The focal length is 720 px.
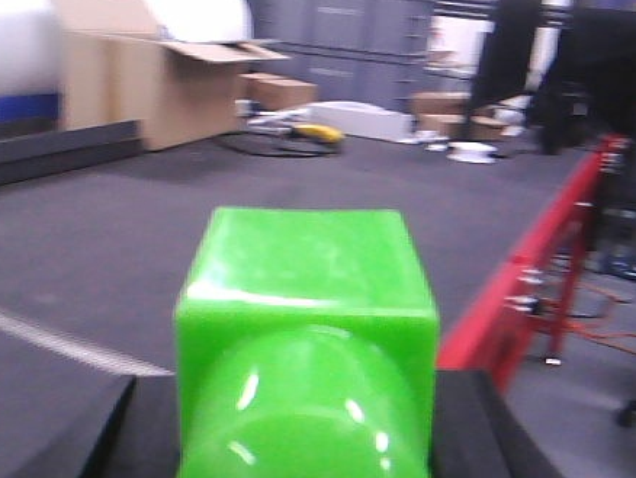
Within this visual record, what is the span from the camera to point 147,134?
1586 millimetres

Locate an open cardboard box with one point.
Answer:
[134, 80]

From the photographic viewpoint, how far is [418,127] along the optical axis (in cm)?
219.4

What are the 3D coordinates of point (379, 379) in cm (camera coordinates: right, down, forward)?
(0.7, 1.7, 8.8)

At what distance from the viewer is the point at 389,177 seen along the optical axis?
5.223 ft

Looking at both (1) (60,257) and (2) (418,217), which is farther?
(2) (418,217)

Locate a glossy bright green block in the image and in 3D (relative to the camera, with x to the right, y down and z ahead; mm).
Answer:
(308, 291), at (-1, 7, 97)

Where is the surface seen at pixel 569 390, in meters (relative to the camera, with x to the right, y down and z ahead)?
(0.790, 0.474, 2.328)

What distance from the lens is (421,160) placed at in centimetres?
181.2

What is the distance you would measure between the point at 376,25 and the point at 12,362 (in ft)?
6.174

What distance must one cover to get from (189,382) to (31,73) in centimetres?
180.6

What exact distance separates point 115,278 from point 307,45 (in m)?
1.650

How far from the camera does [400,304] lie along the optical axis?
0.096 meters

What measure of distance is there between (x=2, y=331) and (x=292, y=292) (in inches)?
31.04

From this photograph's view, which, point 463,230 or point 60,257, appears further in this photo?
point 463,230

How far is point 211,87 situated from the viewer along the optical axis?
5.836ft

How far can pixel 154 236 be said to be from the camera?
1.118 metres

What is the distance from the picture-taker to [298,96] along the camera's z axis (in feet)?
7.541

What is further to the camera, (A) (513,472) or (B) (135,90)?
(B) (135,90)
